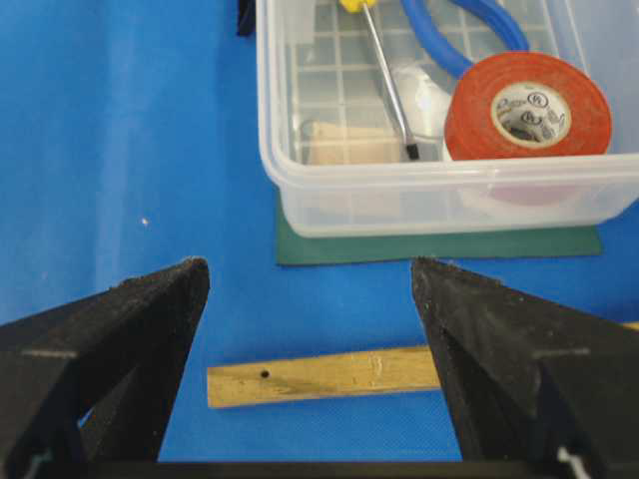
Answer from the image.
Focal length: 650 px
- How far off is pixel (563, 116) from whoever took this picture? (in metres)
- ~0.295 metres
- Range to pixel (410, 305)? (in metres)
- ~0.304 metres
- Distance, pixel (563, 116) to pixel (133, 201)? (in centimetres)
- ~21.3 centimetres
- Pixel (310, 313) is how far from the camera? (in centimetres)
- ~30.5 centimetres
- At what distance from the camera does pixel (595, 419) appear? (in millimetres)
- ~77 millimetres
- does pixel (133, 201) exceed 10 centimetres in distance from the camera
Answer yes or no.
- Yes
